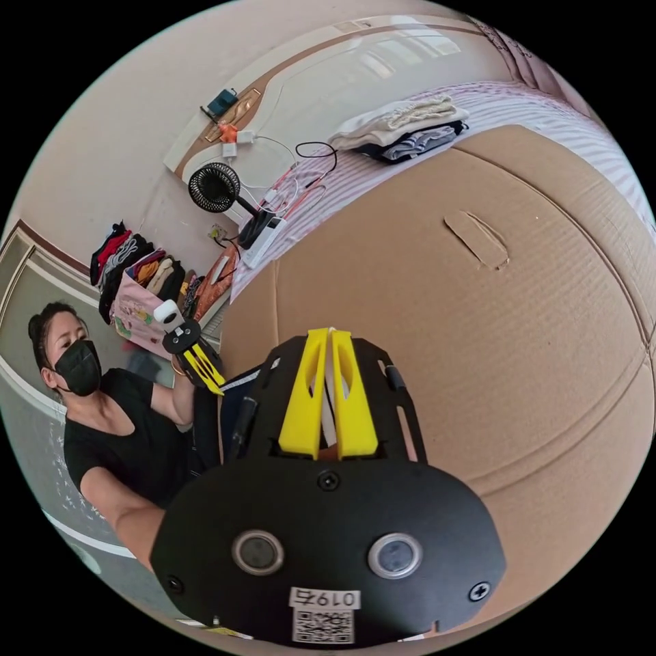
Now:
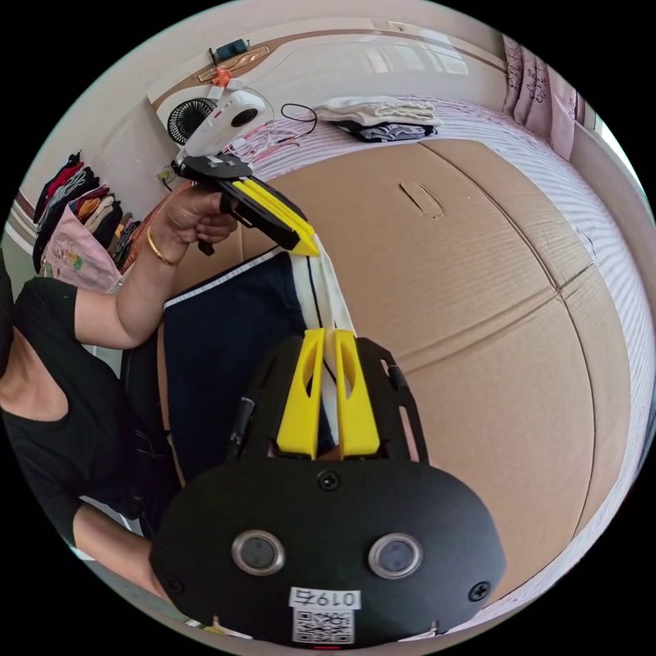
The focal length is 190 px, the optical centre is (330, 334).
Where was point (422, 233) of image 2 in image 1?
[482, 302]
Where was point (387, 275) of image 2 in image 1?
[433, 381]
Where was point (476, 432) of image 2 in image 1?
out of view
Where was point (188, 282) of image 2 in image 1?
[240, 365]
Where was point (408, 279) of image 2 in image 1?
[461, 386]
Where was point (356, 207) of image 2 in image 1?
[393, 271]
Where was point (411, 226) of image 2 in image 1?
[466, 293]
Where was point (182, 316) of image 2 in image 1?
[236, 404]
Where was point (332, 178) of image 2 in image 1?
[362, 229]
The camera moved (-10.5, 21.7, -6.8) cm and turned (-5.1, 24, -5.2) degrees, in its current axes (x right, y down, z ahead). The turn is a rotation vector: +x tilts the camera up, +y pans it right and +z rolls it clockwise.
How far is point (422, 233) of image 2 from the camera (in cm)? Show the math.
Match in image 1: (482, 302)
Lens distortion: too large to triangulate
Estimated depth ≈ 46.7 cm
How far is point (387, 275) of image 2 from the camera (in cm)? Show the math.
Match in image 1: (433, 381)
Lens distortion: too large to triangulate
Estimated depth ≈ 45.0 cm
